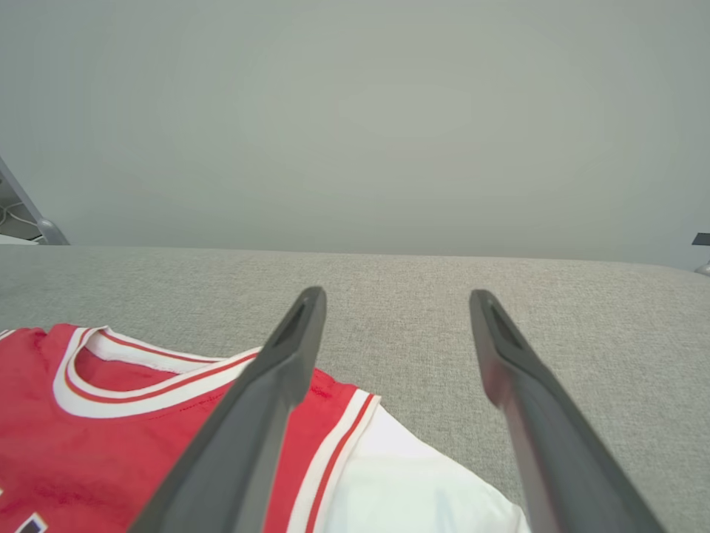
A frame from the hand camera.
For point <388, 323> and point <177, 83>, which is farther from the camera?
Point <177, 83>.
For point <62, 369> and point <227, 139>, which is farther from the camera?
Point <227, 139>.
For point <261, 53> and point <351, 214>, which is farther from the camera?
Point <351, 214>.
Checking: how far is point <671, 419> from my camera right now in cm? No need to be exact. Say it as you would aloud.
Twenty centimetres.
